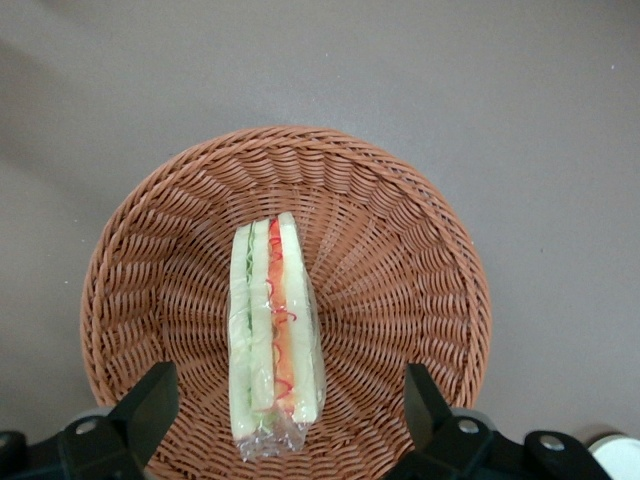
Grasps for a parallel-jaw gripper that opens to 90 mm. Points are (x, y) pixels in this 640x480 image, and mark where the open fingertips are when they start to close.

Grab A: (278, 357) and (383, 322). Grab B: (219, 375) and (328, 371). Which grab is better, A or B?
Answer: B

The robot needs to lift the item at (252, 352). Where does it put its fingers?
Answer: [[202, 377], [342, 343]]

